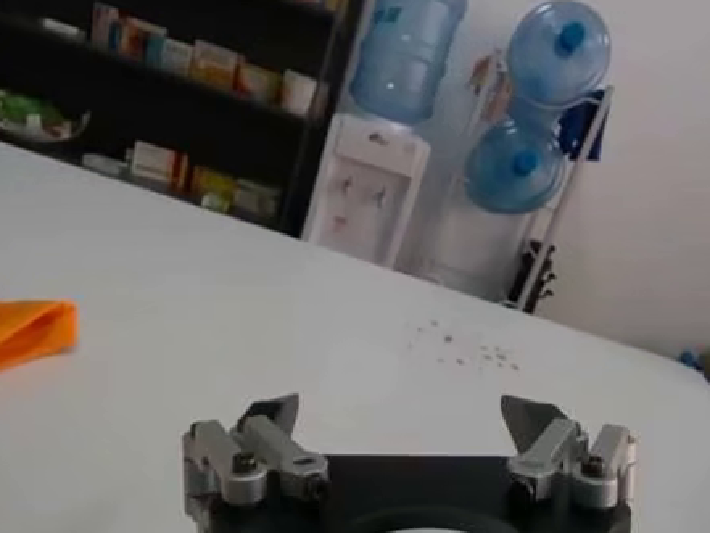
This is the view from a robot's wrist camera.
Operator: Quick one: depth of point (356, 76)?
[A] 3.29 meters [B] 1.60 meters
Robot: [B] 1.60 meters
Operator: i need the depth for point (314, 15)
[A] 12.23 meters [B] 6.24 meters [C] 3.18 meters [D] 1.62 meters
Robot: [D] 1.62 meters
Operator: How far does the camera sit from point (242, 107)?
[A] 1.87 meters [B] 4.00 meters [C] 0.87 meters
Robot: [A] 1.87 meters
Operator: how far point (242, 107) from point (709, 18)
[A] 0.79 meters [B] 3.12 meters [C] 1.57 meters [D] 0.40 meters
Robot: [C] 1.57 meters
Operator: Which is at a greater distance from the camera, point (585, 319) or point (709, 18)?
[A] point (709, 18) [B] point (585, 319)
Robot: [B] point (585, 319)
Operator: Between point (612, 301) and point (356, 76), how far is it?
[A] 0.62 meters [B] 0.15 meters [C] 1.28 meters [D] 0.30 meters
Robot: [C] 1.28 meters
